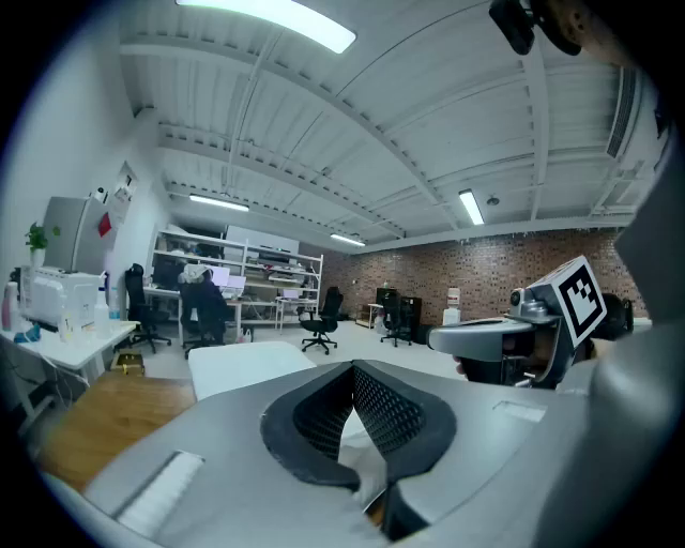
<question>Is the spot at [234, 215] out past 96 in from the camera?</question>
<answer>Yes</answer>
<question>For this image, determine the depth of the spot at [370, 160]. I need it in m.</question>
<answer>The camera is 1.900 m from the spot at [370, 160].</answer>
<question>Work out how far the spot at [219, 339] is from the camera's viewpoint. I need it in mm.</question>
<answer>I'd say 1702 mm.</answer>
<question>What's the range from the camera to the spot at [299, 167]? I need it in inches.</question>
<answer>Maybe 84.1 in.</answer>
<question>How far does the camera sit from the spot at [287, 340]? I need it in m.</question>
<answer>Around 2.829 m.</answer>
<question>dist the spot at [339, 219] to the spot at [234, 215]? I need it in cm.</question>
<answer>I'd say 265.4 cm.</answer>
